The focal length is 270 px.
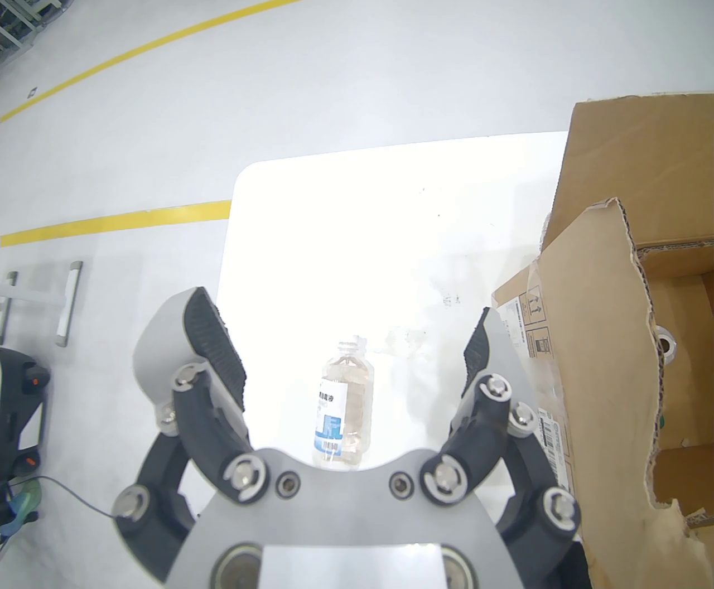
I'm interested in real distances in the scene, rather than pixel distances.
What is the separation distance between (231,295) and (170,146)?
1.531 metres

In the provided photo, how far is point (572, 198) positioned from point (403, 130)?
1.175 metres

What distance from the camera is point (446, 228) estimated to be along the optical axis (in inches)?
16.72

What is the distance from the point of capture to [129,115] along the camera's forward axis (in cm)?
161.4

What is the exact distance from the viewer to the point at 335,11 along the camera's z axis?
4.598 feet

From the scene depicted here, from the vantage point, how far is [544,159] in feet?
1.340

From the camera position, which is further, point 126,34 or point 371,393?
point 126,34

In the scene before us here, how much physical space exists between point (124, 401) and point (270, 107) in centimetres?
162.6

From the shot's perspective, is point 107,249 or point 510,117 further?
point 107,249

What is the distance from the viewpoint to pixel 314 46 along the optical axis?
1381mm

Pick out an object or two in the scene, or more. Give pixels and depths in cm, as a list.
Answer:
- bottle (343, 413): 34.3 cm

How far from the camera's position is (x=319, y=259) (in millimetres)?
462

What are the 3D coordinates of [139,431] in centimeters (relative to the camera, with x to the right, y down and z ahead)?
(-93.7, 60.5, 114.3)

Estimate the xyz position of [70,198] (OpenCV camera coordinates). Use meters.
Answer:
(-1.792, -0.635, 1.592)

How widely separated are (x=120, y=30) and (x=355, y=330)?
3225 mm

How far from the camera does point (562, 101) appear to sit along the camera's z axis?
3.422 ft

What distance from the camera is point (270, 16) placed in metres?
1.505

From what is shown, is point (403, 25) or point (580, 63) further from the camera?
point (403, 25)
